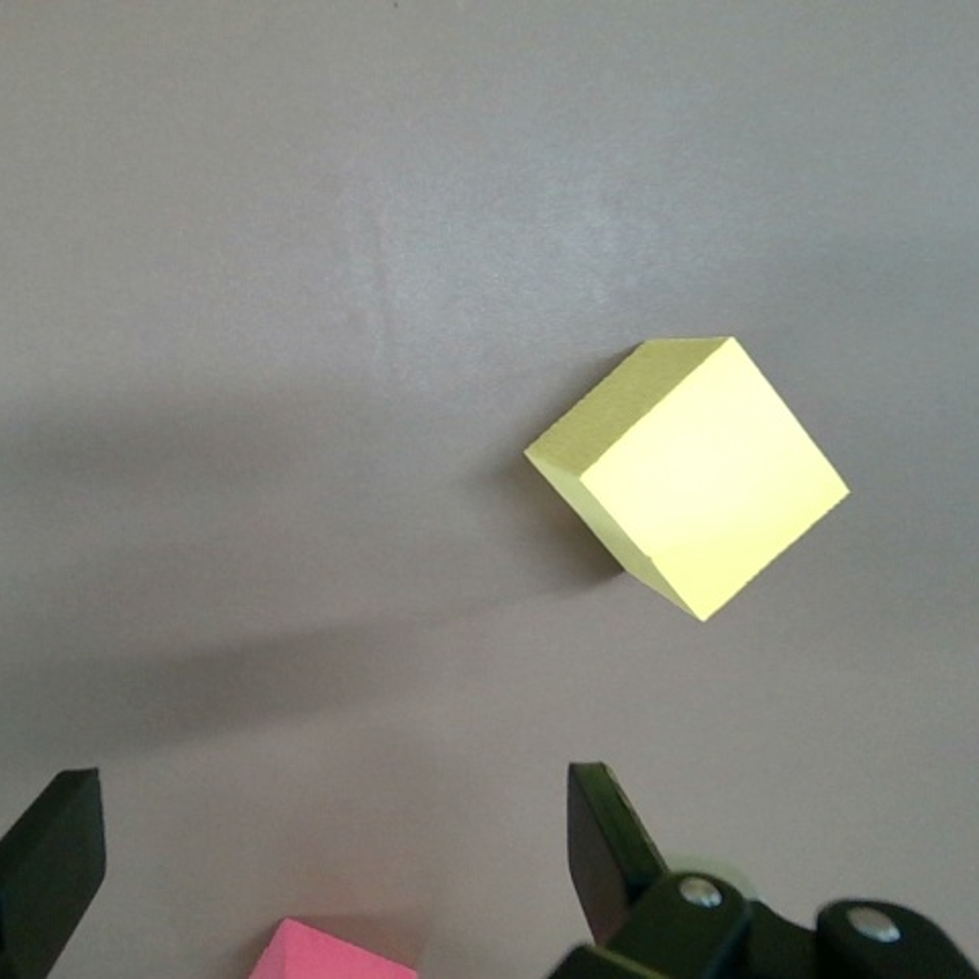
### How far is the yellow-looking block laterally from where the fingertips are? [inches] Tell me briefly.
It's 3.9 inches to the right.

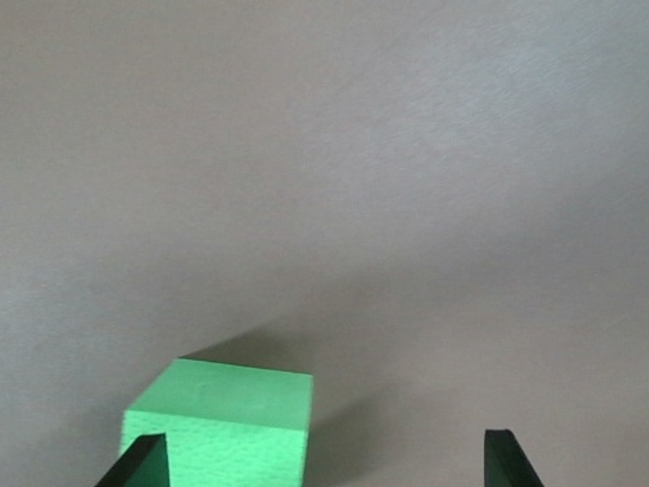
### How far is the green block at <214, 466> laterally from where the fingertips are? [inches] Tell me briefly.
It's 1.5 inches to the left.

